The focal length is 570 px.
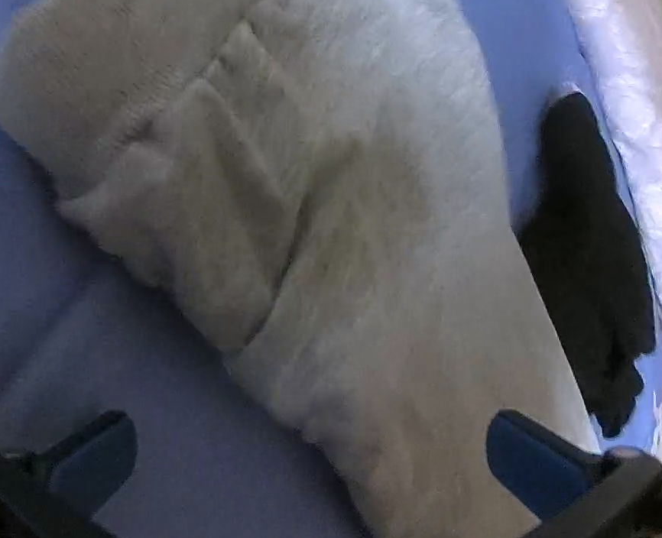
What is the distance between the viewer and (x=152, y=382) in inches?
5.76

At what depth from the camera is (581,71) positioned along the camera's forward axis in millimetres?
650

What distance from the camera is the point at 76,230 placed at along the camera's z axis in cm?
13.3

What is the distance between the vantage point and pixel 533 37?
476 millimetres

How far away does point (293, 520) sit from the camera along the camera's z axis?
0.599ft

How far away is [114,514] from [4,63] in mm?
115

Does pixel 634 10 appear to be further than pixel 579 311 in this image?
Yes

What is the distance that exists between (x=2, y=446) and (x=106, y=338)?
0.039 metres

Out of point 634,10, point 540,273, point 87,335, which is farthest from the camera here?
point 634,10

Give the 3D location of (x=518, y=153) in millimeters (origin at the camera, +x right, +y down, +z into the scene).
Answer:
(138, -85, 398)

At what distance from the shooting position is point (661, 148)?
29.76 inches

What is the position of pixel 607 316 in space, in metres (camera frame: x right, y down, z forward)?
(0.238, 0.040, 0.448)

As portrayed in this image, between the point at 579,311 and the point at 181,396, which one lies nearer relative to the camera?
the point at 181,396

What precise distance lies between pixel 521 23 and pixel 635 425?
22.46 inches

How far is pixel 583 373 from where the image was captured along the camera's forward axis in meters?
0.449

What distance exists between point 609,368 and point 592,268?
0.375ft

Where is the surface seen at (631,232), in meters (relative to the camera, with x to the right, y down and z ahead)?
(0.293, -0.036, 0.498)

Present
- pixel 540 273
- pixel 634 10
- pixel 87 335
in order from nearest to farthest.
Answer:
1. pixel 87 335
2. pixel 540 273
3. pixel 634 10

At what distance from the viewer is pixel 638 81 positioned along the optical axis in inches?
27.62

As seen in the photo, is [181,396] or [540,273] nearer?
[181,396]

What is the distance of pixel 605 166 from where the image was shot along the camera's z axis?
0.466m

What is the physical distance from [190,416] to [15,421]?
5.4cm

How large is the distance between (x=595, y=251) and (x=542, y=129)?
0.119 meters
